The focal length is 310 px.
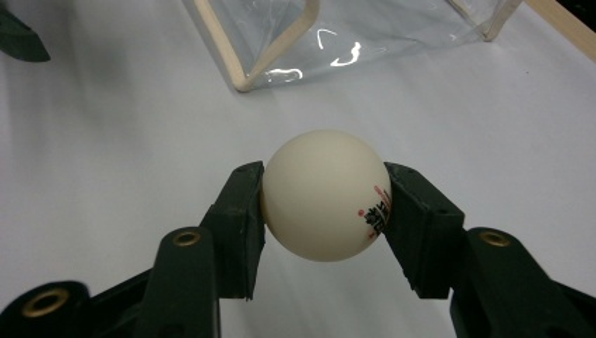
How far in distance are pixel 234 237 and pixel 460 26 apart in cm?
31.3

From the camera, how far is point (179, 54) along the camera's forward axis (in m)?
0.217

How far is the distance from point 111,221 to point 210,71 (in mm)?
117

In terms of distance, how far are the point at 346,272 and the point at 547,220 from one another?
0.140 meters

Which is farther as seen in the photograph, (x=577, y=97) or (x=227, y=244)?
(x=577, y=97)

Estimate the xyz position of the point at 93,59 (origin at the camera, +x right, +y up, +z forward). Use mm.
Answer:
(-137, 73, 203)

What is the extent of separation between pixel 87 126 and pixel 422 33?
0.884 feet

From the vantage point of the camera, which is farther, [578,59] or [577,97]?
[578,59]

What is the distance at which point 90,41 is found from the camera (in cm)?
21.1

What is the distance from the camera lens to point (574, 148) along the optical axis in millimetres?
228

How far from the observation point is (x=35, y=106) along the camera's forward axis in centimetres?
18.0

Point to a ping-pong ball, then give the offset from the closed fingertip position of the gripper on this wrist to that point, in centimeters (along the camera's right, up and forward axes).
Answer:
(324, 204), offset (-0.3, -0.1, -4.4)

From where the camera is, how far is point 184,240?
62 mm

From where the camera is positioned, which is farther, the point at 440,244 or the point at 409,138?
the point at 409,138

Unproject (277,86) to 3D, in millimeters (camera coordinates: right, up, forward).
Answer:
(-14, 58, 215)

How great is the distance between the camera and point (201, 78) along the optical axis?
209 millimetres

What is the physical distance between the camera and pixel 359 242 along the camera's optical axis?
0.072 meters

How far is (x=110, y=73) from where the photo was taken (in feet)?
0.655
